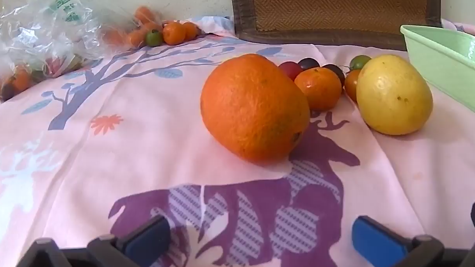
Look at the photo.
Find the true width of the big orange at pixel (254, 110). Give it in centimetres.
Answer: ~6.7 centimetres
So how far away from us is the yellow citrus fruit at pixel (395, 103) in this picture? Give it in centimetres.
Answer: ~18.4 centimetres
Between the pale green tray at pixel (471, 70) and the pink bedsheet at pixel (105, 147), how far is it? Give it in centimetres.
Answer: ~33.9 centimetres
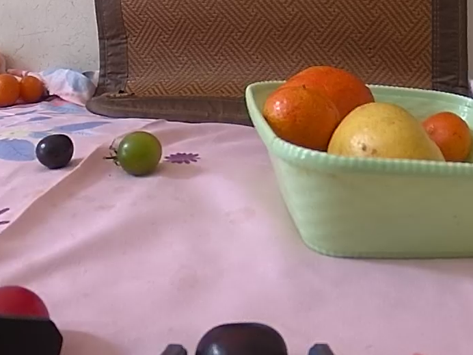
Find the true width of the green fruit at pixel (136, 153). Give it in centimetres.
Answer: ~2.8 centimetres
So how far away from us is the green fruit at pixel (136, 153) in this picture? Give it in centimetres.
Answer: ~31.2 centimetres
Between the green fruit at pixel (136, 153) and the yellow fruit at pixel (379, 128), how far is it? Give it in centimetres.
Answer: ~15.7 centimetres
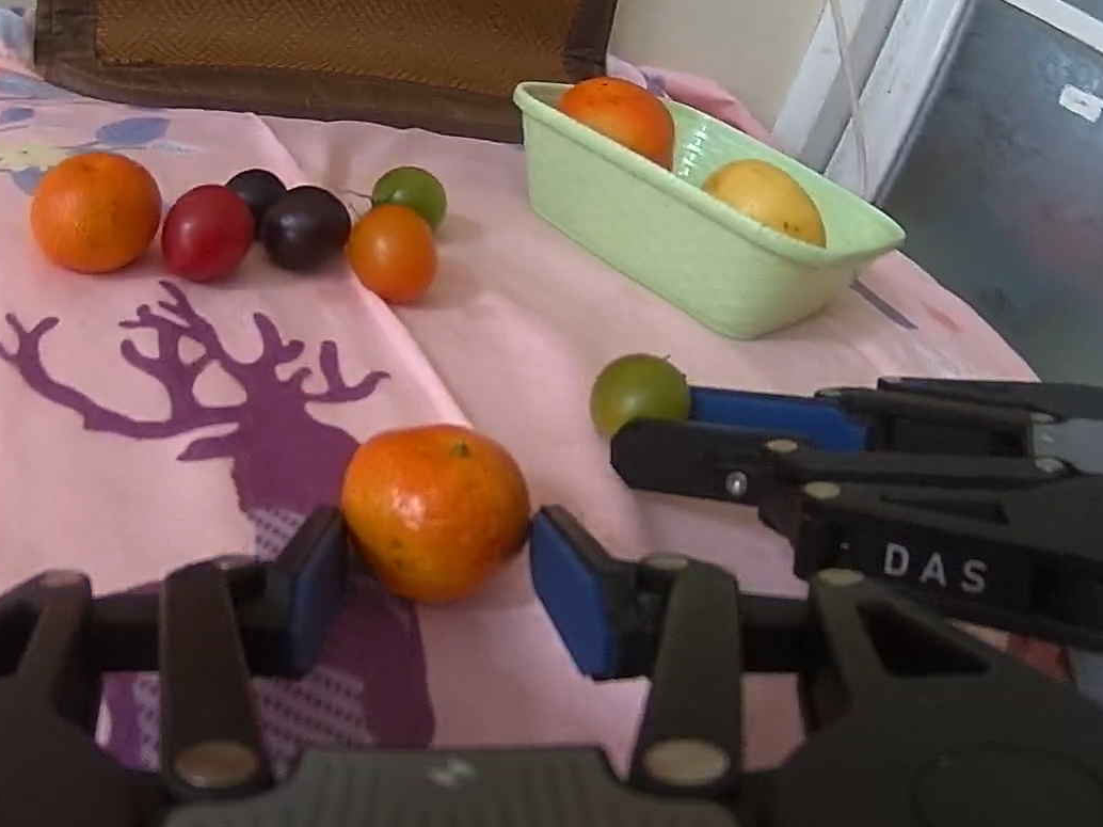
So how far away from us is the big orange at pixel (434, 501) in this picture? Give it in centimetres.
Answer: ~14.6 centimetres
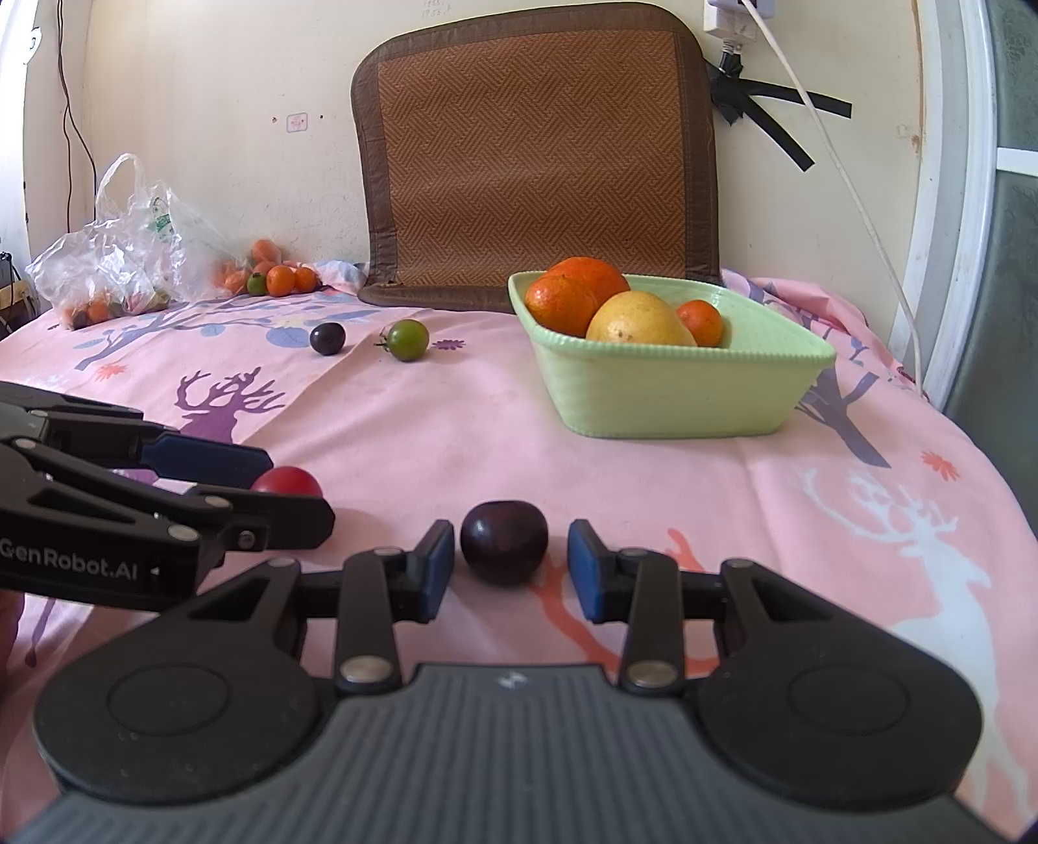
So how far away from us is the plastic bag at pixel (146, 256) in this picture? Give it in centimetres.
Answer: ~47.3 centimetres
